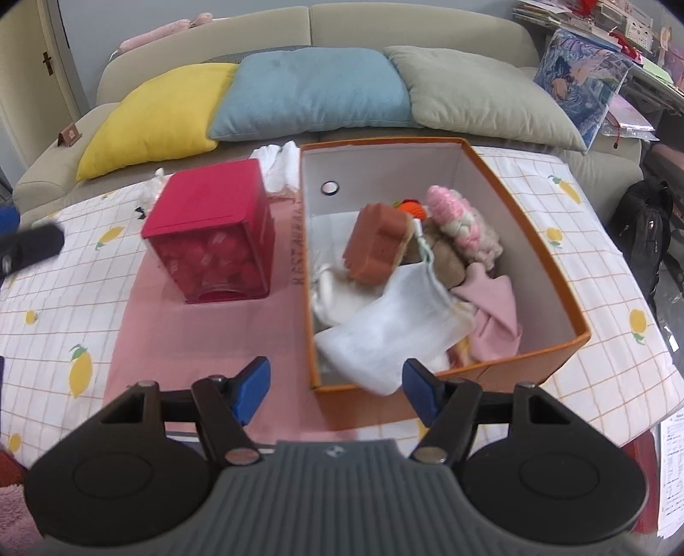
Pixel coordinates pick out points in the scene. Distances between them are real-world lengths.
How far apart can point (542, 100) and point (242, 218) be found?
0.750 m

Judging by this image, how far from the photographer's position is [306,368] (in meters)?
0.320

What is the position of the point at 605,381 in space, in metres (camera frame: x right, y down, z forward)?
(0.318, 0.110, 0.270)

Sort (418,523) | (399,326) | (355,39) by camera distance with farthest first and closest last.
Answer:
1. (355,39)
2. (399,326)
3. (418,523)

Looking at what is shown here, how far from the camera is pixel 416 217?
0.387 metres

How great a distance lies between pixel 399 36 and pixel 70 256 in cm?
127.7

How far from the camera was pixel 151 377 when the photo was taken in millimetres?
315

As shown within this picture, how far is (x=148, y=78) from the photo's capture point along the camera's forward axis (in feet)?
3.145

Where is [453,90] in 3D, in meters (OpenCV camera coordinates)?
(0.242, -0.414, 0.544)

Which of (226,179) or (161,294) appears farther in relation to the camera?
(161,294)

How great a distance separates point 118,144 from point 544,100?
40.24 inches

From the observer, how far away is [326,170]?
1.289 ft

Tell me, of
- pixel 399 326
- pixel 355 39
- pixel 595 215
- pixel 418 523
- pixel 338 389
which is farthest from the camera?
pixel 355 39

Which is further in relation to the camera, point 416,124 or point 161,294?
point 416,124

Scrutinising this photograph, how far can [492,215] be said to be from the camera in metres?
0.334

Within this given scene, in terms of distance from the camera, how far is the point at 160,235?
0.286 metres

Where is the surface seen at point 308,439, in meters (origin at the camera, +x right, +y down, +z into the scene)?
(-0.027, 0.139, 0.274)

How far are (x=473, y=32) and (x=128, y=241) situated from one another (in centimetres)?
140.8

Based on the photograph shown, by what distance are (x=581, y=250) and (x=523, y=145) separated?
333 mm

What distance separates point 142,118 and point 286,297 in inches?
23.70

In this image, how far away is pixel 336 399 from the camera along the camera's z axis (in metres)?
0.200

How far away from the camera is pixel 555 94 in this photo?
64.1cm

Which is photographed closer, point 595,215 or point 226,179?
point 226,179
